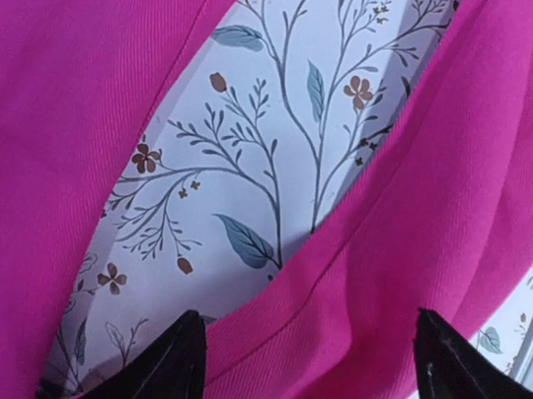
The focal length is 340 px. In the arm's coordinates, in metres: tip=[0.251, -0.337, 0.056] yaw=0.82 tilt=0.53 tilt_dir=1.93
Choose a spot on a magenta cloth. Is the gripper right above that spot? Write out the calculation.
Magenta cloth: pixel (107, 9)
Spot straight below the gripper: (282, 279)
Gap right in the image: about -0.081 m
Gap up in the image: about 0.117 m
Image right, in the arm's axes = (cos(yaw), sin(yaw)) = (cos(0.82), sin(0.82)) = (0.682, 0.731)
Image up, in the arm's axes = (-sin(yaw), cos(yaw)) = (-0.731, 0.682)
Move = gap right * image right + gap up * image up = -0.081 * (0.682, 0.731) + 0.117 * (-0.731, 0.682) = (-0.141, 0.021) m
Goal = tip + move = (0.251, -0.337) + (-0.141, 0.021) = (0.110, -0.316) m
Distance to move = sqrt((-0.141)^2 + 0.021^2) = 0.143 m
Lined up (within 0.02 m)? 0.143 >= 0.02, so no
